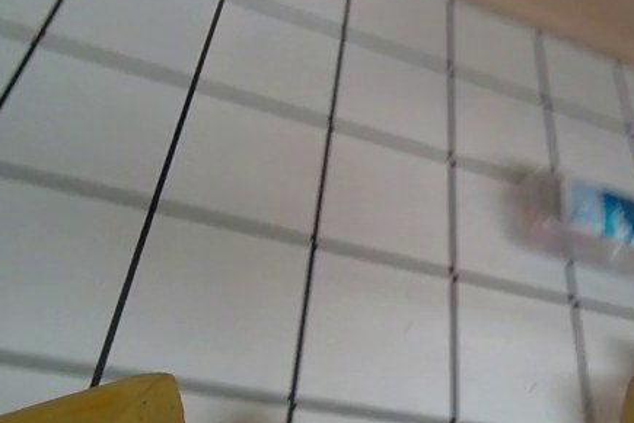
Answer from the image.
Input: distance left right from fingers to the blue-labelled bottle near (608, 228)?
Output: 14.8 centimetres right
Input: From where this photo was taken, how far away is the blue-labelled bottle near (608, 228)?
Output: 40.5 centimetres
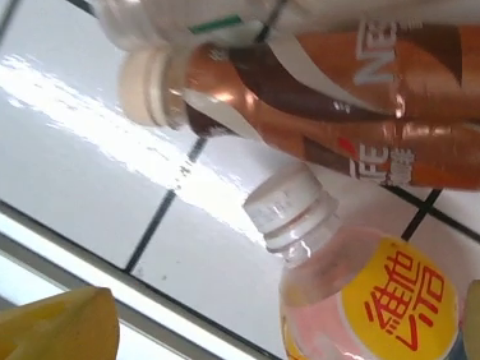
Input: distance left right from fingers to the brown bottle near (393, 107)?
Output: 3.4 centimetres right
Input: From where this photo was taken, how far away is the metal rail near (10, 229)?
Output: 23.4 centimetres
